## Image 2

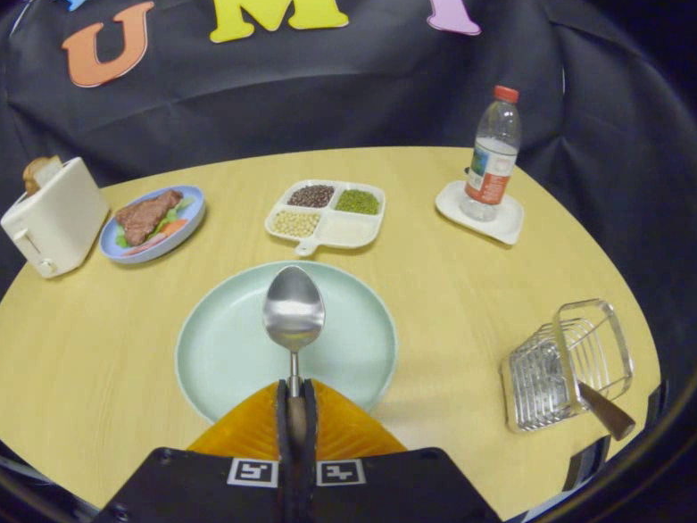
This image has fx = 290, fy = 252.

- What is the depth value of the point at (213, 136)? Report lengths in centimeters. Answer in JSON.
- {"estimate_cm": 64.7}
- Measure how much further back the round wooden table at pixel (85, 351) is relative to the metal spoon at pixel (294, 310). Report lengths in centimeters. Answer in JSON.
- {"estimate_cm": 6.2}
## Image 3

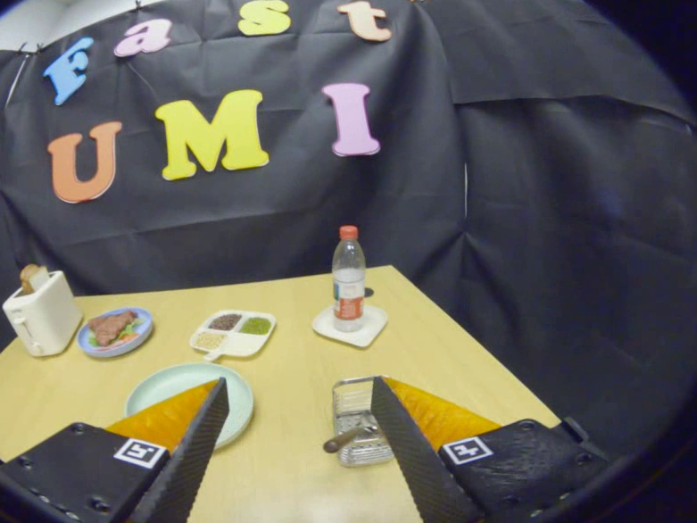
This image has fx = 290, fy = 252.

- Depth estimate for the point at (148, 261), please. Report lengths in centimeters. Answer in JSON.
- {"estimate_cm": 79.5}
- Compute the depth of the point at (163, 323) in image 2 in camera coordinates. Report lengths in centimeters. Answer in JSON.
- {"estimate_cm": 27.1}
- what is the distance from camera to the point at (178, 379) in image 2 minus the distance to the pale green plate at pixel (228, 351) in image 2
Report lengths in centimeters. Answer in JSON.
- {"estimate_cm": -5.1}
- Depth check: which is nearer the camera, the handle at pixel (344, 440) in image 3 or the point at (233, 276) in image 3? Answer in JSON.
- {"estimate": "handle at pixel (344, 440) in image 3"}
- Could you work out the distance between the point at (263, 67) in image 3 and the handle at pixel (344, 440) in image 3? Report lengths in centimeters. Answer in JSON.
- {"estimate_cm": 110.9}
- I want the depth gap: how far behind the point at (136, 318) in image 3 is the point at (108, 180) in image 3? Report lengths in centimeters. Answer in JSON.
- {"estimate_cm": 12.7}
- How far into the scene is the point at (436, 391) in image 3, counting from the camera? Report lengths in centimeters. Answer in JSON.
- {"estimate_cm": 38.9}
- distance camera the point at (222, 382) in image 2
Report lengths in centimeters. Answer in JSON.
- {"estimate_cm": 22.3}
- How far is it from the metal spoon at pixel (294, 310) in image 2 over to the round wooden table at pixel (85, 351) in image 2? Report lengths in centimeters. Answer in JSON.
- {"estimate_cm": 30.5}
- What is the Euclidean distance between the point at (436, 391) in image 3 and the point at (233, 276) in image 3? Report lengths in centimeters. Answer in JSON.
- {"estimate_cm": 76.8}
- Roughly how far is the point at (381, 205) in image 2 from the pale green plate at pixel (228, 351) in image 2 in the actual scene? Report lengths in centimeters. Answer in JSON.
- {"estimate_cm": 31.4}
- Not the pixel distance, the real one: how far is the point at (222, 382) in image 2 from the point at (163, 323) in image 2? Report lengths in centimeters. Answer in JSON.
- {"estimate_cm": 11.6}
